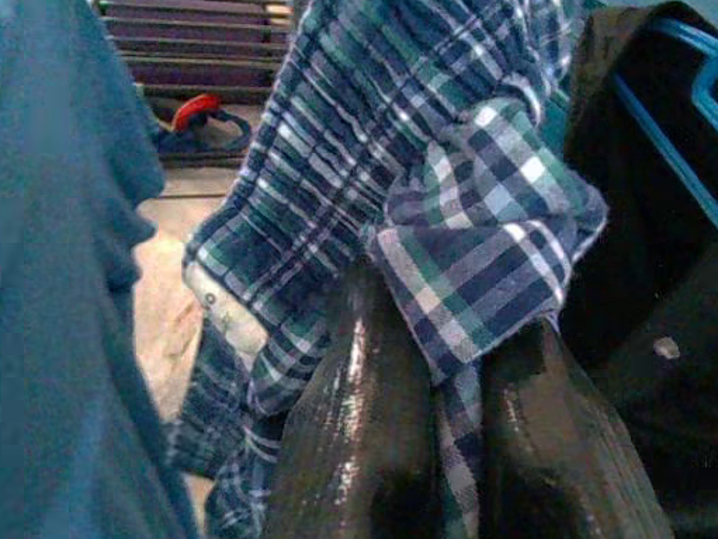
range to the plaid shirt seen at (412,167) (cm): 9
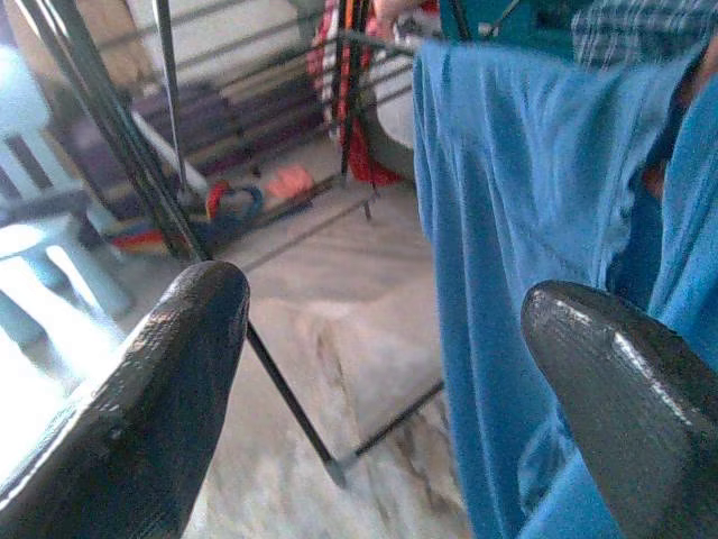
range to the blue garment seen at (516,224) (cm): 26
